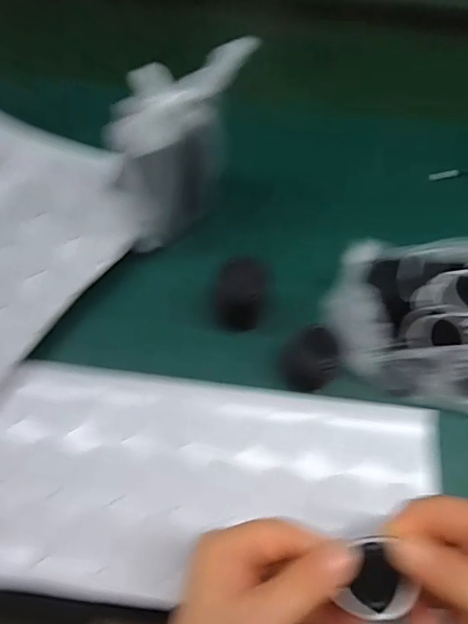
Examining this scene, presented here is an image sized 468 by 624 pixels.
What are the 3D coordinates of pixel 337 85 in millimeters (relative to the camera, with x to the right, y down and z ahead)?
(166, -364, 734)

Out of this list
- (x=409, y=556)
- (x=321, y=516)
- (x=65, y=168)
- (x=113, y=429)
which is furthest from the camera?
(x=65, y=168)

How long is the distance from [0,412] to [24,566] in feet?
0.33

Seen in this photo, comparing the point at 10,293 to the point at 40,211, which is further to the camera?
the point at 40,211

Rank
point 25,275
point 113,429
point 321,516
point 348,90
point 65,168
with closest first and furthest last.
point 321,516 → point 113,429 → point 25,275 → point 65,168 → point 348,90

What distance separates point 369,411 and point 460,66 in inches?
23.66

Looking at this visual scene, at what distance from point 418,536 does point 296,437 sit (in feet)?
0.36

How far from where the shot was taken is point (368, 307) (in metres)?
0.35

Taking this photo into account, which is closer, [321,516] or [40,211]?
[321,516]

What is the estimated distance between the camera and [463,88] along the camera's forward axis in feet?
2.25

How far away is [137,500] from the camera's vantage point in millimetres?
309

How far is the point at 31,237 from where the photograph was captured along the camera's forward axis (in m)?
0.38

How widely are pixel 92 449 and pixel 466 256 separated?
1.040ft

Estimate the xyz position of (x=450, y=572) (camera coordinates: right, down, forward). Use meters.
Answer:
(0.102, 0.122, 0.214)

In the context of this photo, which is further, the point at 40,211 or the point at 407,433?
the point at 40,211

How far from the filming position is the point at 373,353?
33.7cm

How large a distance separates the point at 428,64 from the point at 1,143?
620mm

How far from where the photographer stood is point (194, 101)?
303 mm

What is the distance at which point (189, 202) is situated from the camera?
35.7 centimetres

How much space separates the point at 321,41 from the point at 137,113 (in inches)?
21.54

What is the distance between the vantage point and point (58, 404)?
0.33m

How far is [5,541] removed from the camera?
29.5cm

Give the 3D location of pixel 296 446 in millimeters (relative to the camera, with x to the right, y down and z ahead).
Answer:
(45, 95, 325)
